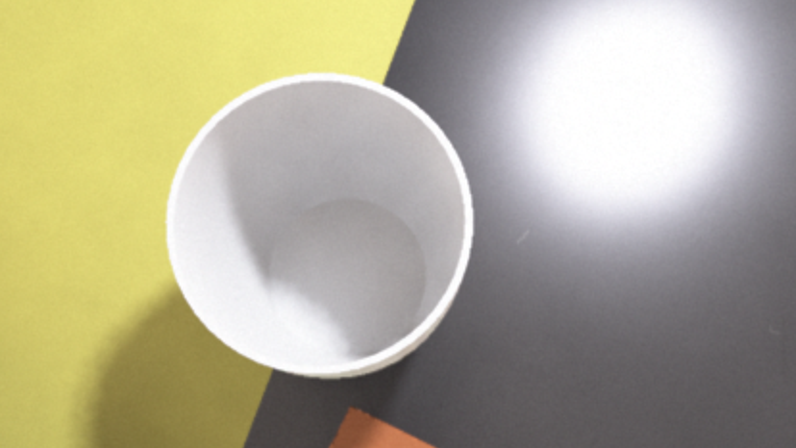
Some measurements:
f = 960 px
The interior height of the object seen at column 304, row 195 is 9 cm.
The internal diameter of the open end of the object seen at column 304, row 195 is 8 cm.
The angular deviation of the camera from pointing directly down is 13°.
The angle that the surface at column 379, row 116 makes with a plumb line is 2°.
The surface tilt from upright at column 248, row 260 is 13°.
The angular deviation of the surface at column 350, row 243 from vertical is 90°.
